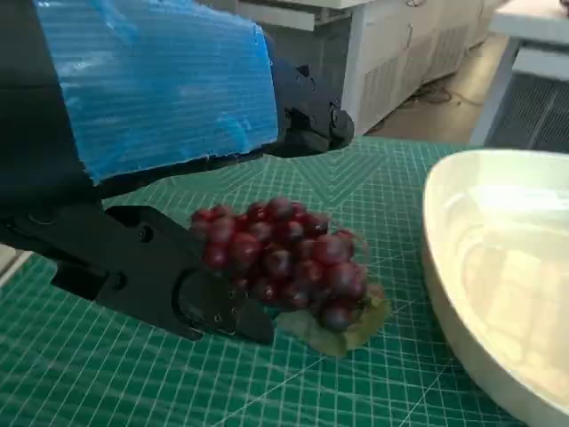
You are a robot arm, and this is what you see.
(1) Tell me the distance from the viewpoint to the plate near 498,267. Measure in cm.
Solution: around 26.0 cm
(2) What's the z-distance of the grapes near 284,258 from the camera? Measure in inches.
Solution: around 7.7 in
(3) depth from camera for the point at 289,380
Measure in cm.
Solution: around 19.1 cm
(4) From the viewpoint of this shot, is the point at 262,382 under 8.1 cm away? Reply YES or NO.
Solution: NO
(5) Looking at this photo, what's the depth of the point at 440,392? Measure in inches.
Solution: around 7.4 in
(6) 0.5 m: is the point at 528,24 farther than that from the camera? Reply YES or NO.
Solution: YES
